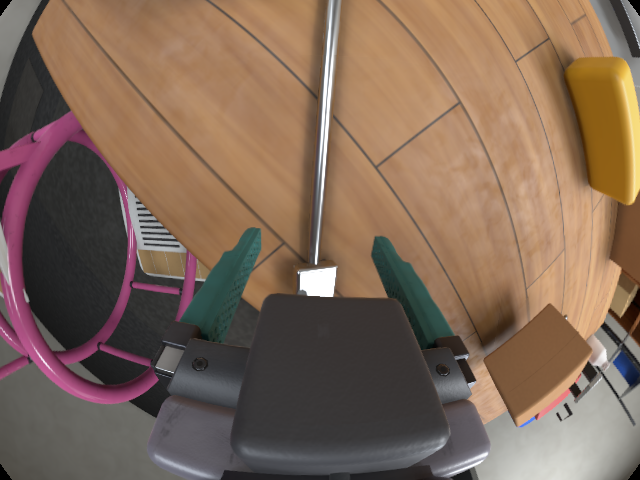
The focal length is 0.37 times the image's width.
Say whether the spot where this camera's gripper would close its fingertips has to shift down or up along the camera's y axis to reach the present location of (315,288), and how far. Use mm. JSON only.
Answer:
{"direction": "down", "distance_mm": 53}

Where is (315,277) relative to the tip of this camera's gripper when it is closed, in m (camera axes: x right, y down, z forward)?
(-0.003, 0.039, 0.086)

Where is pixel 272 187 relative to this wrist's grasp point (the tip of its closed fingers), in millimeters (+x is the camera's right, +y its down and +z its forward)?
(-48, -56, 69)

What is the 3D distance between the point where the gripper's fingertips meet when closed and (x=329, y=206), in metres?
0.089

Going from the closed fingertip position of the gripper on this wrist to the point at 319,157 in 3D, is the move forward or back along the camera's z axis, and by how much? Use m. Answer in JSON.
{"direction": "forward", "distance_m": 0.042}

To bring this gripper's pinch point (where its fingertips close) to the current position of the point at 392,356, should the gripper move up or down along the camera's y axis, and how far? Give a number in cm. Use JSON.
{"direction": "down", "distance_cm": 1.8}

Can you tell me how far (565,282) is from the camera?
1.096 feet

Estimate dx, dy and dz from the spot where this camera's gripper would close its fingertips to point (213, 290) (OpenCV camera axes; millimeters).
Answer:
(-45, 20, -74)

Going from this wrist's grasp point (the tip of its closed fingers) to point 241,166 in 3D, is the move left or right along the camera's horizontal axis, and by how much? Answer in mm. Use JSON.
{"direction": "left", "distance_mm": 79}

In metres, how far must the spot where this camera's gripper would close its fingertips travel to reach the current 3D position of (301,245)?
0.100

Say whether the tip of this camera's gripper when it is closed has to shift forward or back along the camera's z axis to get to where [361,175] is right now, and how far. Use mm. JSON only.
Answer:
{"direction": "forward", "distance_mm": 66}

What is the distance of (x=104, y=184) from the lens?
38.64 inches

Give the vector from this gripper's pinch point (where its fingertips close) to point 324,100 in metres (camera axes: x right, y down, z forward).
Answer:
(0.006, -0.128, 0.019)

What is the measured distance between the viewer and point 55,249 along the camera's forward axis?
1158mm

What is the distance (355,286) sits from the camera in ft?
0.966

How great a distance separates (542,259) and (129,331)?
2.604m

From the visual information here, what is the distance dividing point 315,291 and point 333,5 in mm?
306

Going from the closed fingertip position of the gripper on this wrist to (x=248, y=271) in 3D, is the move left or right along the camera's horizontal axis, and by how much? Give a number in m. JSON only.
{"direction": "left", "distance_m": 0.040}

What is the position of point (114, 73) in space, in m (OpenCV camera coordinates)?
(-0.256, -0.207, 0.158)
